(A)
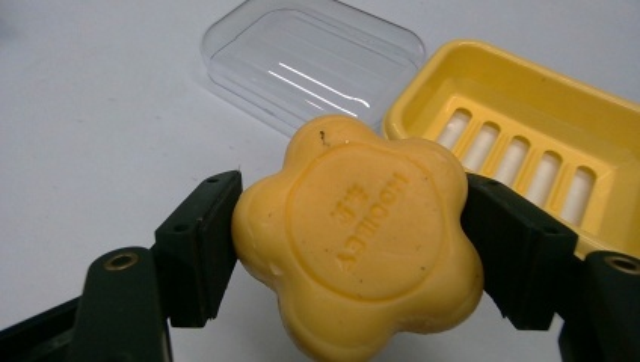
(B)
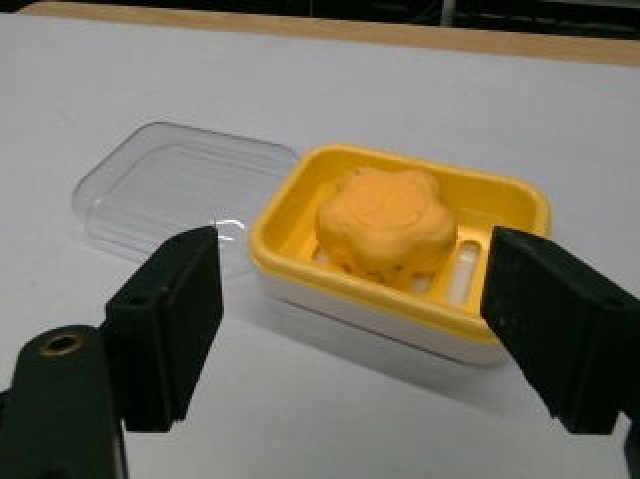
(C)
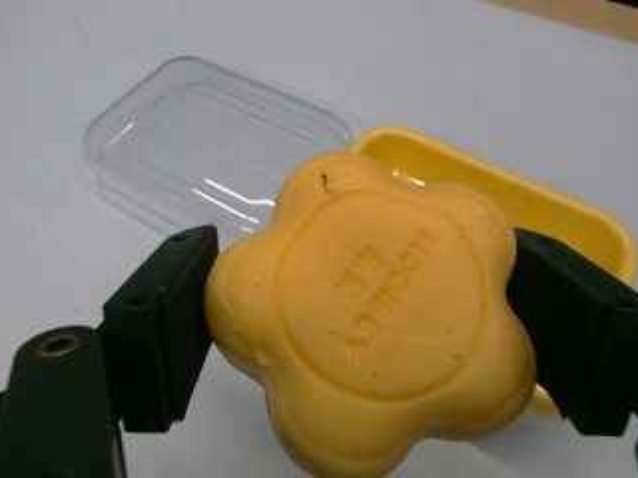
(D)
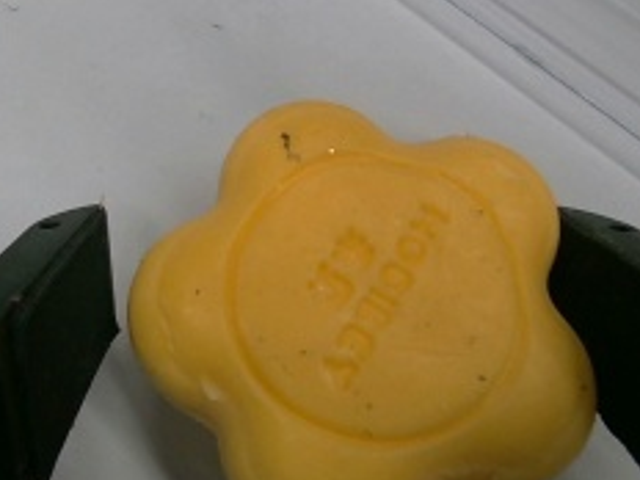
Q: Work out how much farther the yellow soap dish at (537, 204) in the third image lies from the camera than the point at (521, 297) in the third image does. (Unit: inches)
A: 4.1 inches
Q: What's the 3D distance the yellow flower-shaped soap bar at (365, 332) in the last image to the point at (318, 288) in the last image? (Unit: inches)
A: 0.3 inches
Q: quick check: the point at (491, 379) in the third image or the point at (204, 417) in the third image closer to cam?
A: the point at (491, 379) in the third image
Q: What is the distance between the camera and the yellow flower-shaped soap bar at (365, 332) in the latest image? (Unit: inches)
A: 3.0 inches
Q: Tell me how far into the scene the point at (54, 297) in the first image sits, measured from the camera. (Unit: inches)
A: 5.8 inches
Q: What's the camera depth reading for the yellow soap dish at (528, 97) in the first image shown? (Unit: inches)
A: 7.1 inches
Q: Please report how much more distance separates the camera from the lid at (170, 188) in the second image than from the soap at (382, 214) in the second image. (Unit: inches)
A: 3.8 inches
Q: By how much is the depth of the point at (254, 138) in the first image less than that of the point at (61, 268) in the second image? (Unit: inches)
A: 2.3 inches
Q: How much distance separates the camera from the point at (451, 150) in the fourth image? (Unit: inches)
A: 3.5 inches
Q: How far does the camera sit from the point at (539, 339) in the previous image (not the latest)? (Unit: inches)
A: 3.2 inches
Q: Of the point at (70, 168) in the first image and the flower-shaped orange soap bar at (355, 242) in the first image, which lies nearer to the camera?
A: the flower-shaped orange soap bar at (355, 242) in the first image
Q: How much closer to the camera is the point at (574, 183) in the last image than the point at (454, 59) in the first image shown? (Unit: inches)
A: 2.4 inches
